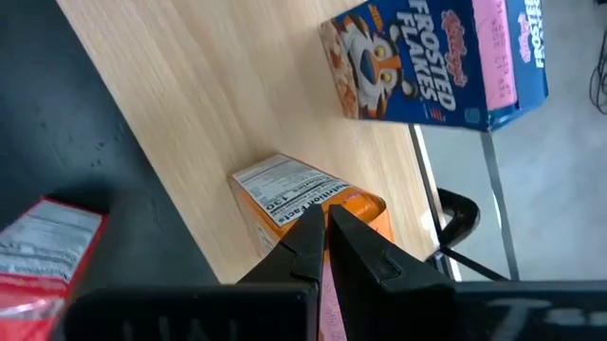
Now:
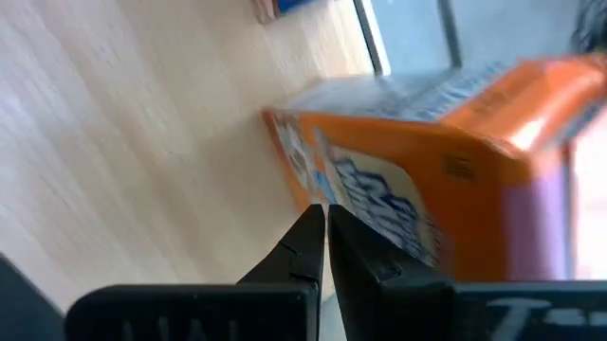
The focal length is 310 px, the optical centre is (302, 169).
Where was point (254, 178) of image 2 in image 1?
hidden
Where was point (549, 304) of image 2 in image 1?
on the gripper
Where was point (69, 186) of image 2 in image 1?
[238, 212]
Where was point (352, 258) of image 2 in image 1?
on the gripper
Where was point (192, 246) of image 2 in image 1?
hidden
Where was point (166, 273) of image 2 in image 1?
hidden
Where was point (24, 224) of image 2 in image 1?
[214, 233]
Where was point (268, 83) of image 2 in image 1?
[348, 152]
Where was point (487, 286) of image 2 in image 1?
on the gripper
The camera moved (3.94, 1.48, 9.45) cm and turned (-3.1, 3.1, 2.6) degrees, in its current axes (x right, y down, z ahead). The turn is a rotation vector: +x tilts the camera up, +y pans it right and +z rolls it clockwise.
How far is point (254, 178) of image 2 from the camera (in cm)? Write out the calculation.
In image 1: hidden, so can't triangulate
Depth ≈ 16.3 cm
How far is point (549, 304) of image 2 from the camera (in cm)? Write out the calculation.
In image 1: it moves with the camera, so can't triangulate
Depth ≈ 3.5 cm
